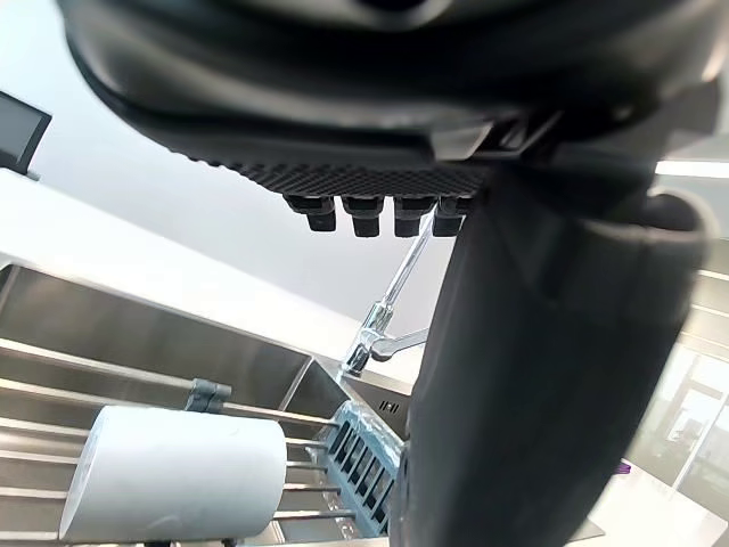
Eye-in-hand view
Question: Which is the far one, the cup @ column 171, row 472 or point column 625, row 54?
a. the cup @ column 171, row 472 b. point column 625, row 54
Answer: a

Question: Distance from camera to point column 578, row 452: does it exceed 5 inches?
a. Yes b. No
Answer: b

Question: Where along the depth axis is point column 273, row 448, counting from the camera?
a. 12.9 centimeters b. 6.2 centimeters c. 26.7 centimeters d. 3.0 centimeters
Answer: c

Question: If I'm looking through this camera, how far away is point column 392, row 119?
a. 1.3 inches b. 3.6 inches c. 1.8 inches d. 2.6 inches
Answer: c

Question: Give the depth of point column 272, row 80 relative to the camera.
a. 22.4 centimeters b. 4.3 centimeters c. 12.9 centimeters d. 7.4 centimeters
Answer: b

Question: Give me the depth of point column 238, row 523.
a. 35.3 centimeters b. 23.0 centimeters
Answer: b

